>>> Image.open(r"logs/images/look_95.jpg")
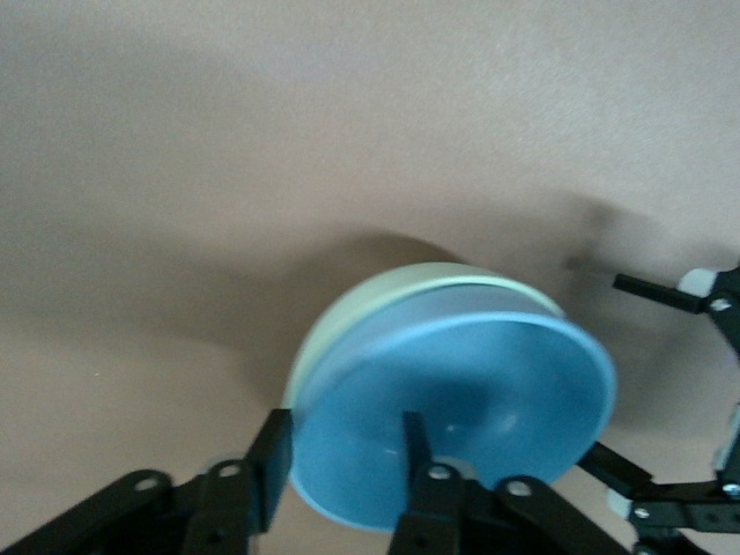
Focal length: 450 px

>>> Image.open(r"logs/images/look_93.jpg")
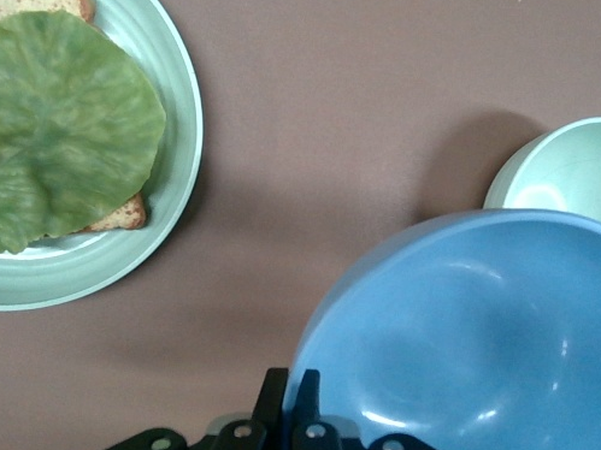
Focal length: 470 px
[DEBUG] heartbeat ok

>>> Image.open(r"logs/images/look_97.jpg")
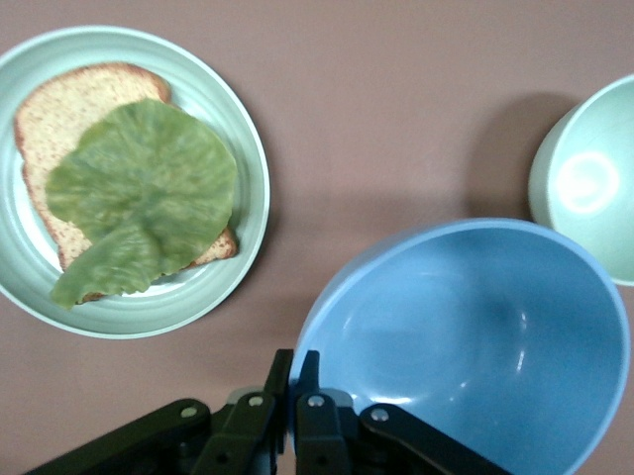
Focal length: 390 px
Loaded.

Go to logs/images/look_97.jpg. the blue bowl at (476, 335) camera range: 0.189 m
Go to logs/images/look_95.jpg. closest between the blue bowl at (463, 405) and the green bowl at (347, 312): the green bowl
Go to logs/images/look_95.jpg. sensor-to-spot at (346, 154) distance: 0.200 m
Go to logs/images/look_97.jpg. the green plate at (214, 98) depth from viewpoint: 0.254 m
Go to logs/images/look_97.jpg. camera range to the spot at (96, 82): 0.240 m
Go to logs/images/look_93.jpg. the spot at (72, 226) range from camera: 0.246 m
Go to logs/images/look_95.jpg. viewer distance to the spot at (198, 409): 0.250 m
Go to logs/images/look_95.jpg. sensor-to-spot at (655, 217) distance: 0.224 m
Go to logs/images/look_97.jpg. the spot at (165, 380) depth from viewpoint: 0.292 m
